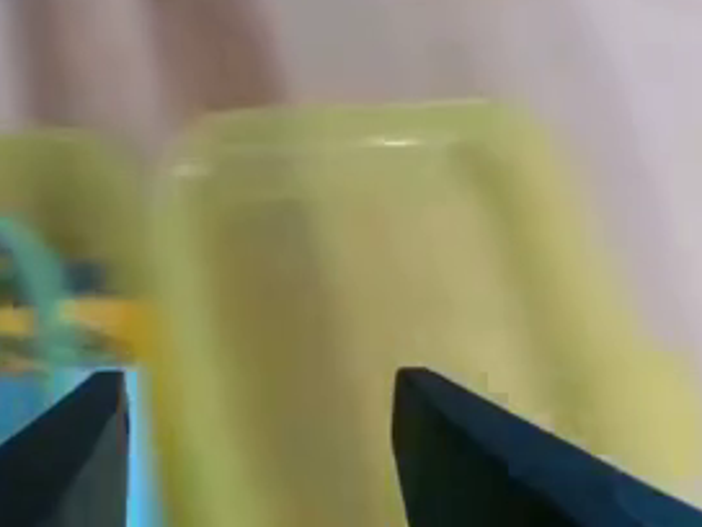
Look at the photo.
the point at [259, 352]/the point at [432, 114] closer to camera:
The point at [259, 352]
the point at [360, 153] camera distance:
288 mm
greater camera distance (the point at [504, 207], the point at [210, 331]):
The point at [504, 207]
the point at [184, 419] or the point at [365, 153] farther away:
The point at [365, 153]
